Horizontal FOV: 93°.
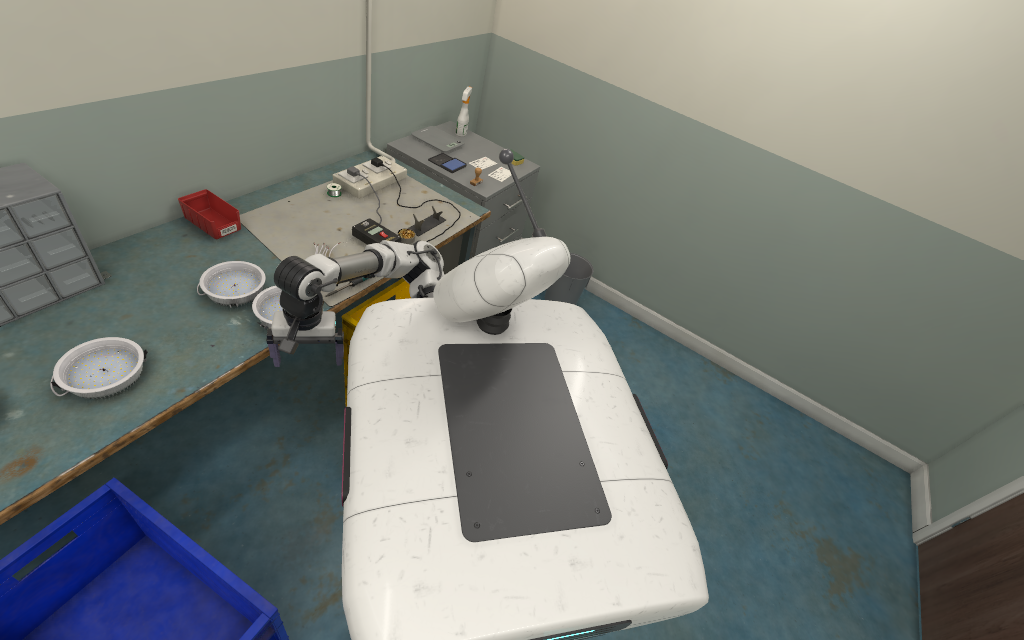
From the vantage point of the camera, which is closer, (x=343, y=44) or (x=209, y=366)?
(x=209, y=366)

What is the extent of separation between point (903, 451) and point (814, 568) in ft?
3.111

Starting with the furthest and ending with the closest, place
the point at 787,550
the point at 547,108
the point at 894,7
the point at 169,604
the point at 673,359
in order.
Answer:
the point at 673,359 → the point at 547,108 → the point at 787,550 → the point at 894,7 → the point at 169,604

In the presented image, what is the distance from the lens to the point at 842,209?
6.921 feet

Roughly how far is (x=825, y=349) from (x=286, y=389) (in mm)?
2589

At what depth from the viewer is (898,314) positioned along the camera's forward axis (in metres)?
2.198

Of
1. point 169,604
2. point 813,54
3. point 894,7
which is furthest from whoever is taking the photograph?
point 813,54

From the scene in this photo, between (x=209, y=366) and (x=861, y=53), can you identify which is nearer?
(x=209, y=366)

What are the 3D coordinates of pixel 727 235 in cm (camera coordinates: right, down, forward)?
(107.8, -42.3, 243.1)

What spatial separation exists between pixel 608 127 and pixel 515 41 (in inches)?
25.99

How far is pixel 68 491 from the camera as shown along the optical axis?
1653mm

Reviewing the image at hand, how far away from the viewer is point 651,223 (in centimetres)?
261.6

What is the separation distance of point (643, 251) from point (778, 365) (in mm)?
952

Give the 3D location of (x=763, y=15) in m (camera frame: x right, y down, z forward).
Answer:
(0.994, -1.204, 1.922)

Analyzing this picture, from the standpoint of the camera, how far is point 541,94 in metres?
2.582

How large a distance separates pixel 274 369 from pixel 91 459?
1.142 meters

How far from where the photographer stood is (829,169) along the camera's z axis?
81.16 inches

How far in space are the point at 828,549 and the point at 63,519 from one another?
8.626ft

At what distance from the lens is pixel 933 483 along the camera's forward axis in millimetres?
2351

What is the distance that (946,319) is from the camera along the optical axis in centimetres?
210.8

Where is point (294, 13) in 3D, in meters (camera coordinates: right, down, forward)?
(-0.723, -1.019, 1.616)

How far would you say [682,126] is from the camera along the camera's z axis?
2287 mm
